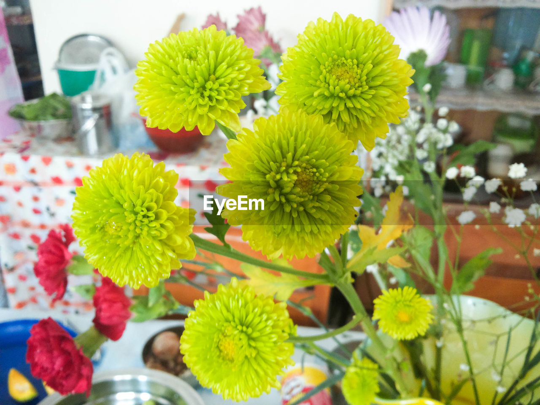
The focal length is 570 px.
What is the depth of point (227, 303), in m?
0.545
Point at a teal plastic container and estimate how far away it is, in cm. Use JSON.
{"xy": [75, 78], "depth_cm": 151.0}
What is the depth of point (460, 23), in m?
1.382
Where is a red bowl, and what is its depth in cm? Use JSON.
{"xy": [175, 139], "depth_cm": 136.3}
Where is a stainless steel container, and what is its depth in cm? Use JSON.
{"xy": [93, 123], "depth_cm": 134.7}
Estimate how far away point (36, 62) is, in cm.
172.6
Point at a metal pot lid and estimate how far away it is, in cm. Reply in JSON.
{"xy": [82, 49], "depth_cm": 158.7}
